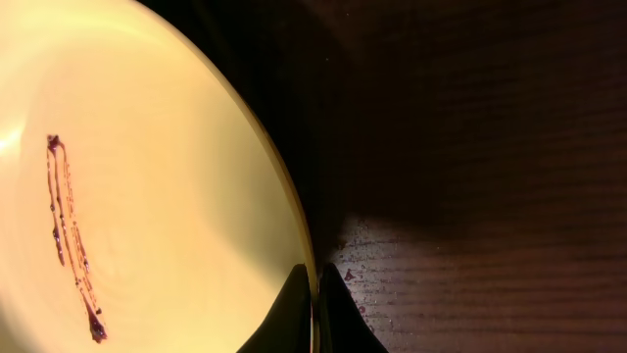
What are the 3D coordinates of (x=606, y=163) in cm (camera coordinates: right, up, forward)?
(9.1, 0.4, 9.7)

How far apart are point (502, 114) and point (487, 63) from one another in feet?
0.06

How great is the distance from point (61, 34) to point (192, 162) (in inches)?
2.30

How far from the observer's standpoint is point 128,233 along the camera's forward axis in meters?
0.12

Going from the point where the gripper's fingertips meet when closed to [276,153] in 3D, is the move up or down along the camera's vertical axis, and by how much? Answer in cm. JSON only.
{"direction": "up", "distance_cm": 4.2}

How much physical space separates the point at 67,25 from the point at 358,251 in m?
0.12

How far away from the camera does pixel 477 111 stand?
0.332 feet

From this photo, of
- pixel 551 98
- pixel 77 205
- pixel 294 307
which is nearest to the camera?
pixel 294 307

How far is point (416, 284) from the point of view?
0.12 m

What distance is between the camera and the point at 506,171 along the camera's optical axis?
103 millimetres

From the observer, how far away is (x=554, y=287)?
10.8 cm

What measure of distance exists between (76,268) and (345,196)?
10.9cm

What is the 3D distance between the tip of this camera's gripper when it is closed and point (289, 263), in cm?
1.2

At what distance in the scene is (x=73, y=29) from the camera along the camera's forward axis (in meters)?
0.10

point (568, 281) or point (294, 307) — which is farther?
point (568, 281)

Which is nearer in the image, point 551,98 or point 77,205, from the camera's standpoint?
point 551,98

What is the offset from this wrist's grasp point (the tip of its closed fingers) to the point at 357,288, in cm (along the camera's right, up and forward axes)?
(1.8, -0.9, 2.7)

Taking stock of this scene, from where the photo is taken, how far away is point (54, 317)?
0.13 metres

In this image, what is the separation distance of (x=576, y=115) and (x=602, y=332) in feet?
0.25

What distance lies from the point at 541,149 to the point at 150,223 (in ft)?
0.44

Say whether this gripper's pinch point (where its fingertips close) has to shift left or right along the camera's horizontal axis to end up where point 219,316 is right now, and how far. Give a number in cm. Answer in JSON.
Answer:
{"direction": "left", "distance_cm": 3.3}

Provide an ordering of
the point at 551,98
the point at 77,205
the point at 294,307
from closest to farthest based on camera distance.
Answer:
the point at 294,307, the point at 551,98, the point at 77,205

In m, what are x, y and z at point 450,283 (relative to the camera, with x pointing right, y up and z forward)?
(0.050, -0.039, 0.114)

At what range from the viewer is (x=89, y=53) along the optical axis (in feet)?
0.33

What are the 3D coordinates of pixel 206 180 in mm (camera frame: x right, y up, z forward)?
(-35, -2, 106)

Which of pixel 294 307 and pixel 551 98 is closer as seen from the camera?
pixel 294 307

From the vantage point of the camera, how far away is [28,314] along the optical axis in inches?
5.36
